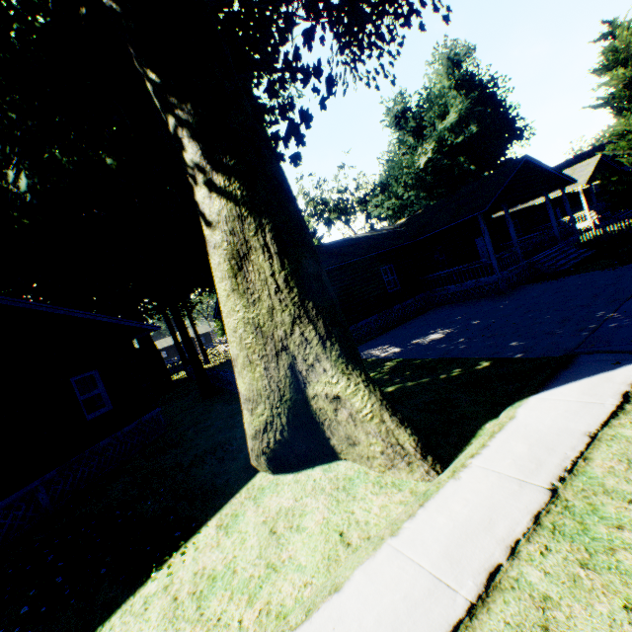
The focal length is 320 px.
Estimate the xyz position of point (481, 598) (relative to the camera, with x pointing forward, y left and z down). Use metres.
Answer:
(2.96, -1.55, 2.65)

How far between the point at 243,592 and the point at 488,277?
673 inches

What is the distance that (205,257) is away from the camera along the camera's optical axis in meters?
27.1

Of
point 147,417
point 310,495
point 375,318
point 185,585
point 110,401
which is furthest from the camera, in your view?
point 375,318

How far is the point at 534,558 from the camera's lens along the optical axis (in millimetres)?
3135

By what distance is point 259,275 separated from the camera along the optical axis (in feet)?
22.0

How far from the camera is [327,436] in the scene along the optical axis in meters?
6.43

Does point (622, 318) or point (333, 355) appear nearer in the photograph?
point (333, 355)

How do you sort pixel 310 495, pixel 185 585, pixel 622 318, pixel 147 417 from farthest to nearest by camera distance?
pixel 147 417
pixel 622 318
pixel 310 495
pixel 185 585

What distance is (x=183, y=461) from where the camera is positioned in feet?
31.2

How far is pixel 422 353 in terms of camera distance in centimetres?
1159

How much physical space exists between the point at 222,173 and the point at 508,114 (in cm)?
5804

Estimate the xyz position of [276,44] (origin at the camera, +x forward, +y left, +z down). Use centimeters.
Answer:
(1559, 197, -1337)

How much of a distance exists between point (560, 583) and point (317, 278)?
17.7 ft

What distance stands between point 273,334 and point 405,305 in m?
14.7

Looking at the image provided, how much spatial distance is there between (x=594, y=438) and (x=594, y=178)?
39.3 meters

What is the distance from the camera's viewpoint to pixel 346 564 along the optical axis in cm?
388

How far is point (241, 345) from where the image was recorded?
6.91 metres

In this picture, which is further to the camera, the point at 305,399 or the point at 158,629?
the point at 305,399

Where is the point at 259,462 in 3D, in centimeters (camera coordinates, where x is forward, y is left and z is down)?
(688, 124, 319)

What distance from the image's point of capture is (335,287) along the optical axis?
56.7ft

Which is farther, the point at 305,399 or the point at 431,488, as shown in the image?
the point at 305,399

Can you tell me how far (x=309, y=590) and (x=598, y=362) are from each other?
6.69 meters
